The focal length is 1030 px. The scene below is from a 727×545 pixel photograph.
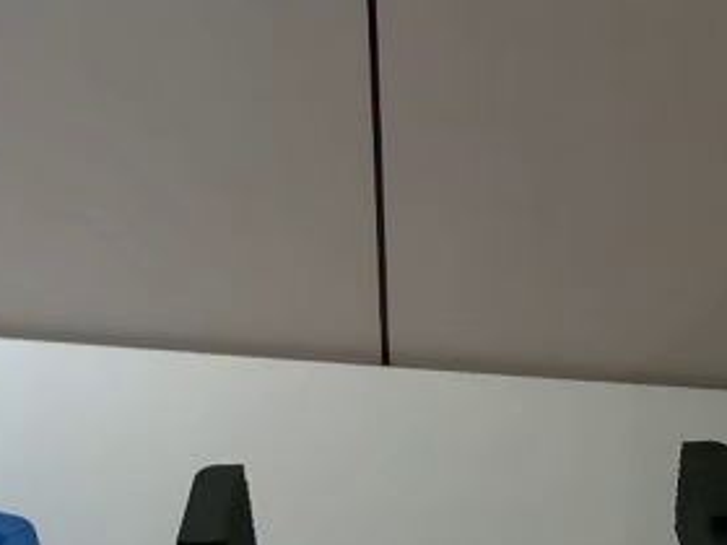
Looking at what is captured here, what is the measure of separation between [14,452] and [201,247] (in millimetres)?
139

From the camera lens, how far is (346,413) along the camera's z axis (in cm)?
52.3

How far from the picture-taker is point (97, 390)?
0.554 metres

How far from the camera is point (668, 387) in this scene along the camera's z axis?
52.6cm

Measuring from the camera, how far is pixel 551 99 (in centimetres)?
48.0

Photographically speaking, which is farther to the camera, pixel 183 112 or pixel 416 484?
pixel 183 112

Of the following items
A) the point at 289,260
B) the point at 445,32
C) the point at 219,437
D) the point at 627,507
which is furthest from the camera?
the point at 289,260

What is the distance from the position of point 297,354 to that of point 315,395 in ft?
0.155

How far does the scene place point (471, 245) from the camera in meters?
0.525

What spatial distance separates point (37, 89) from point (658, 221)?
326 millimetres

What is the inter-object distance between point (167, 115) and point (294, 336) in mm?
139

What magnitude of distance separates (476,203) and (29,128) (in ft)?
0.791

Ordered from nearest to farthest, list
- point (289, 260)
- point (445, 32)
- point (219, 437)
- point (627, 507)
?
point (627, 507) < point (445, 32) < point (219, 437) < point (289, 260)

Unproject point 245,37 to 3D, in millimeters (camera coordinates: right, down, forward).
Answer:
(-57, -116, 502)

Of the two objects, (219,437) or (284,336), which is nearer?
(219,437)

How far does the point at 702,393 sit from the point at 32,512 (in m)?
0.328

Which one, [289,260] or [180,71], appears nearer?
[180,71]

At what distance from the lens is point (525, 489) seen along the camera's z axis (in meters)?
0.463

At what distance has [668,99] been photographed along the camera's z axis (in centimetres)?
46.6

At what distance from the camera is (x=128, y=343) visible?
601 millimetres

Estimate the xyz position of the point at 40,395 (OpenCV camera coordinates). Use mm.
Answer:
(-169, 64, 552)

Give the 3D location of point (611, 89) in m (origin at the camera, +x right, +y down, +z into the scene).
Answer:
(0.117, -0.086, 0.471)

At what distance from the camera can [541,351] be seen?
1.787 feet
